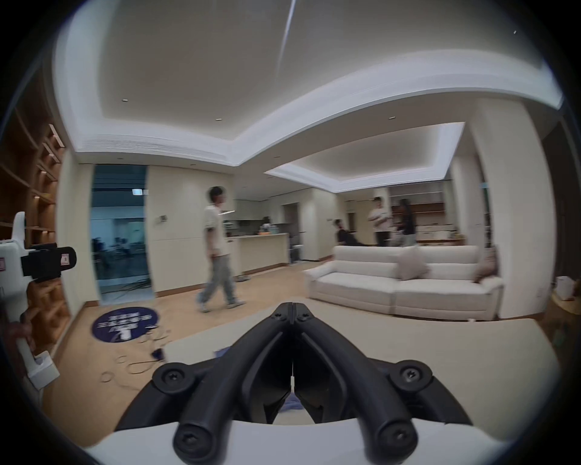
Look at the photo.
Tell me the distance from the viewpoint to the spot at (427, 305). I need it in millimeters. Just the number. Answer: 1345
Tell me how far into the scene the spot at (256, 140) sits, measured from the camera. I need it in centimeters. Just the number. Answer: 261
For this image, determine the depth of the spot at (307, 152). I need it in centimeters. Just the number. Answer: 273
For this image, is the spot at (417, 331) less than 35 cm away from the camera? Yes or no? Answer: No
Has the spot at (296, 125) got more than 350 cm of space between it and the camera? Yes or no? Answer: No
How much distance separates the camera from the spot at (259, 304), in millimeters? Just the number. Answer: 2391
